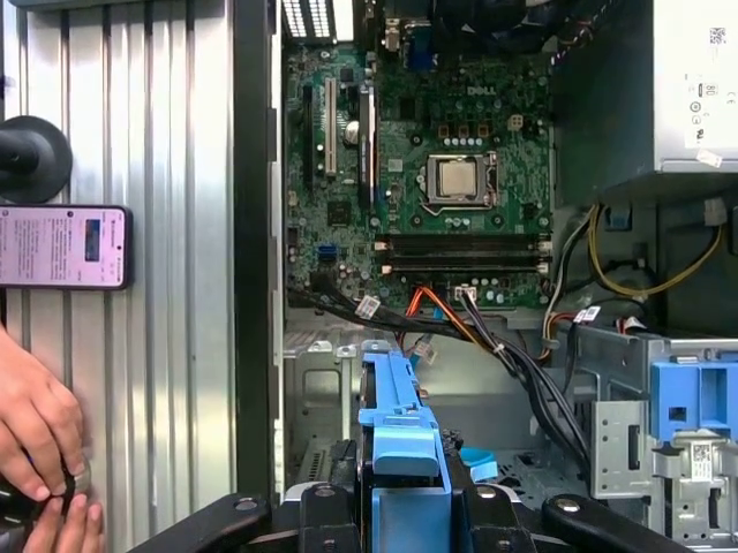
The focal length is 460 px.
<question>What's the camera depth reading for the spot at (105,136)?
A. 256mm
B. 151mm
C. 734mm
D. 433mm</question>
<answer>D</answer>
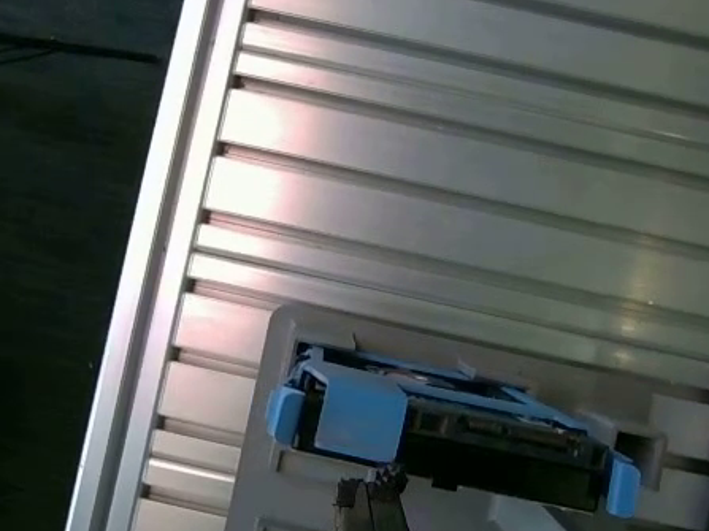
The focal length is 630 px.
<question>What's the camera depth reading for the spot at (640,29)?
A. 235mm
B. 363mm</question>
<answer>B</answer>
